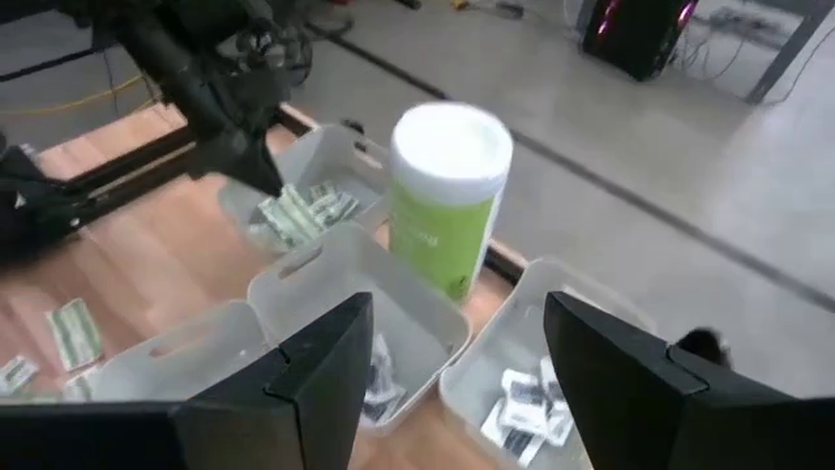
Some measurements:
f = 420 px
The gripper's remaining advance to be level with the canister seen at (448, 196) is 0.237 meters.
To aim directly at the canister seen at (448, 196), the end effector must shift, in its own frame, down.
